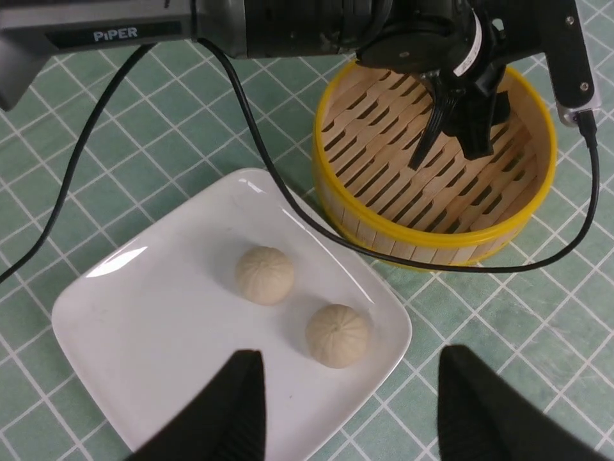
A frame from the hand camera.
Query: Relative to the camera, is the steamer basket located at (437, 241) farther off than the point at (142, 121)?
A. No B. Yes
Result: A
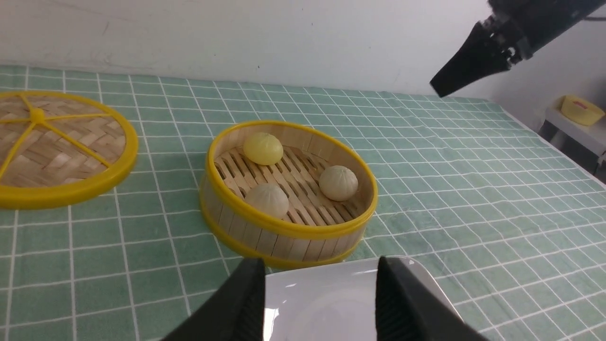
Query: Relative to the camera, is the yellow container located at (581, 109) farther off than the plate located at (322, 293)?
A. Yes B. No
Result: A
